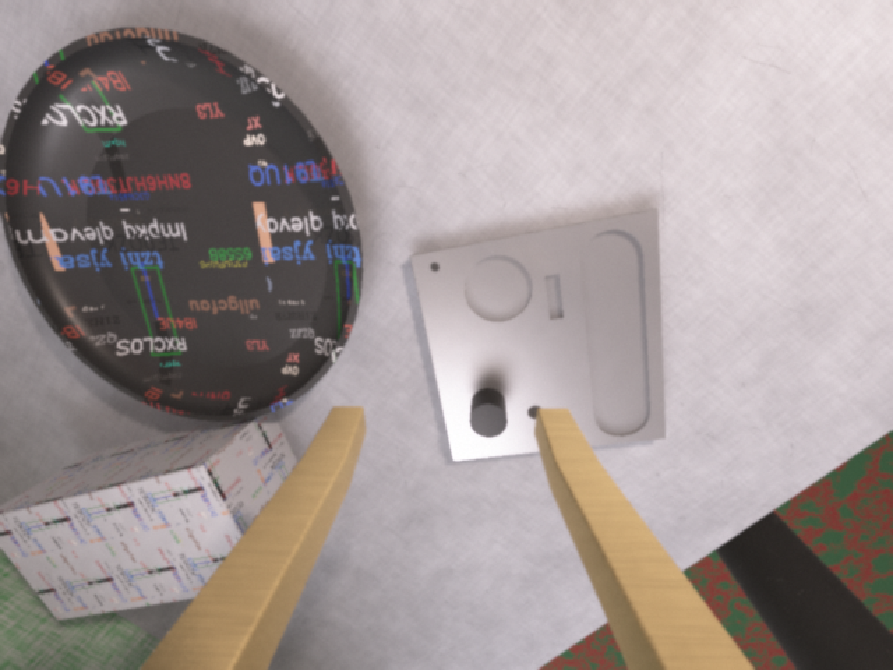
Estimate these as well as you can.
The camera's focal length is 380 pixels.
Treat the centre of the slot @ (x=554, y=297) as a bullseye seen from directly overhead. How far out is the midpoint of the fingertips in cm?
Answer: ~5.6 cm
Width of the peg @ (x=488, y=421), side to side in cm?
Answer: ~2.6 cm
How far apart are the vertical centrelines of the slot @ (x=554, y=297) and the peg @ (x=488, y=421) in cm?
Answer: ~9.0 cm
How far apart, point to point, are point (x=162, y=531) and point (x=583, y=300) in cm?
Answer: ~32.1 cm
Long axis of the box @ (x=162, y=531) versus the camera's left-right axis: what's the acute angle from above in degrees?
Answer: ~18 degrees
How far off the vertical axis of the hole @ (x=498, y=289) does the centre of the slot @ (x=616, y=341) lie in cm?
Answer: ~8.7 cm
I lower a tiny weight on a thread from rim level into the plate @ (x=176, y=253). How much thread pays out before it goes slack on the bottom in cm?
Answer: ~2.6 cm
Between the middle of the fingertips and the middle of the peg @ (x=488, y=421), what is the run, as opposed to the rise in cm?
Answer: ~7.1 cm
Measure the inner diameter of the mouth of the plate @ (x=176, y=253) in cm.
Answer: ~23.3 cm
